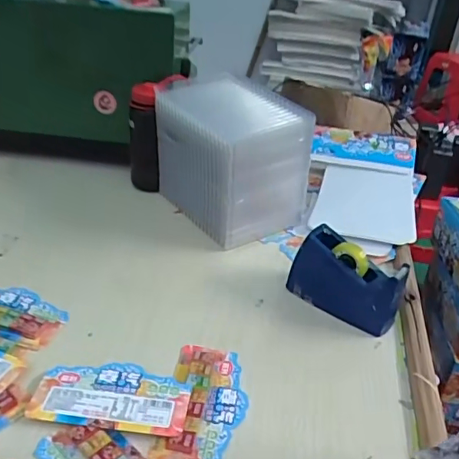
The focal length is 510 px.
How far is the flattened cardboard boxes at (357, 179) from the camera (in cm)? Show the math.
Edges: (363, 133), (363, 239)
True span ≈ 19.0 cm
Span in pixels = 239 − 133 = 106 px
Distance from the camera = focal length × true span ÷ span in pixels = 510 × 19.0 ÷ 106 = 91.4 cm
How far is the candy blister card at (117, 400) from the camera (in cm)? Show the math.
Edges: (37, 386), (188, 405)
True span ≈ 14.9 cm
Span in pixels = √((188 − 37)² + (405 − 386)²) = 152 px
Distance from the camera = focal length × true span ÷ span in pixels = 510 × 14.9 ÷ 152 = 50.0 cm
